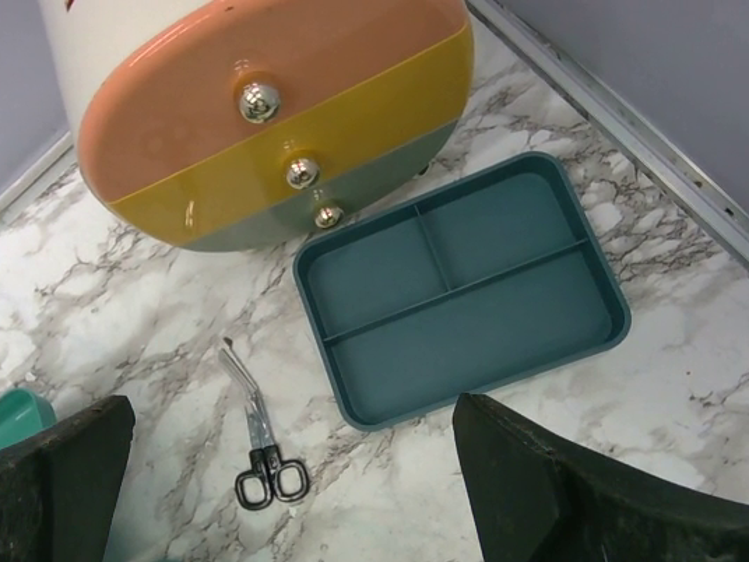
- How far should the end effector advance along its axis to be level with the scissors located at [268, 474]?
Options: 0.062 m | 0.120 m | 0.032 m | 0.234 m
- 0.120 m
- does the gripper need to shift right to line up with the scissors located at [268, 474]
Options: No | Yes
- No
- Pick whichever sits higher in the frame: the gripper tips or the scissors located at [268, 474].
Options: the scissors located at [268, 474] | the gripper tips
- the gripper tips
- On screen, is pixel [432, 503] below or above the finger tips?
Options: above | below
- below
